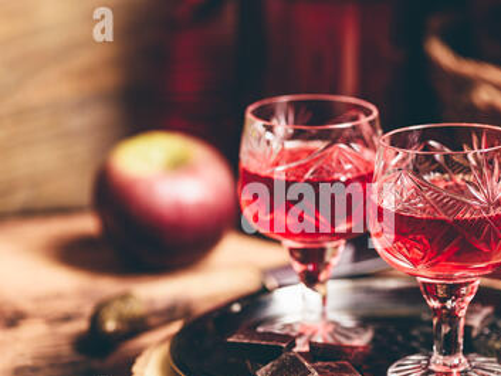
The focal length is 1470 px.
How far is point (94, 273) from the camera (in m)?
0.882
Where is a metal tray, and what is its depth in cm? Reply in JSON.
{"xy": [398, 336], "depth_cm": 71.1}
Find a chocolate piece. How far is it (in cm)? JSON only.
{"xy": [260, 344], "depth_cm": 68.1}
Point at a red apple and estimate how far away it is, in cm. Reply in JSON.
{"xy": [165, 197], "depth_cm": 86.6}
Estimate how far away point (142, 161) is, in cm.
88.0
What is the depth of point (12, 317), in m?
0.816
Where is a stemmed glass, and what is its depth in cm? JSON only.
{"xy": [447, 237], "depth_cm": 62.3}
